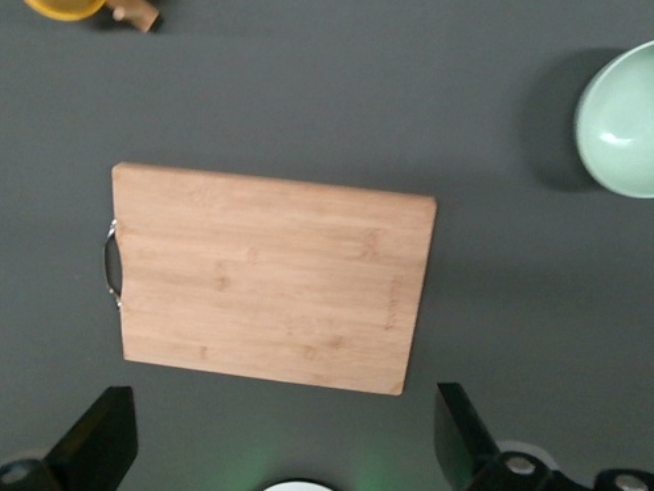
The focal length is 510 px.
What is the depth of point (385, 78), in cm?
48.2
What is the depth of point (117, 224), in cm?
54.6
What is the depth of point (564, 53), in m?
0.462
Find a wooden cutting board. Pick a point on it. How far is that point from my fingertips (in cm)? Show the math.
Where the fingertips would meet: pixel (286, 418), depth ≈ 16.4 cm
Wooden cutting board: pixel (269, 278), depth ≈ 55.1 cm
Forward = object depth − fingertip depth = 55.1 − 16.4 = 38.7 cm
Right of the fingertips ≈ -4.3 cm
Down from the fingertips ≈ -0.4 cm
Total distance = √(forward² + right² + down²) = √(38.7² + (-4.3)² + (-0.4)²) = 38.9 cm
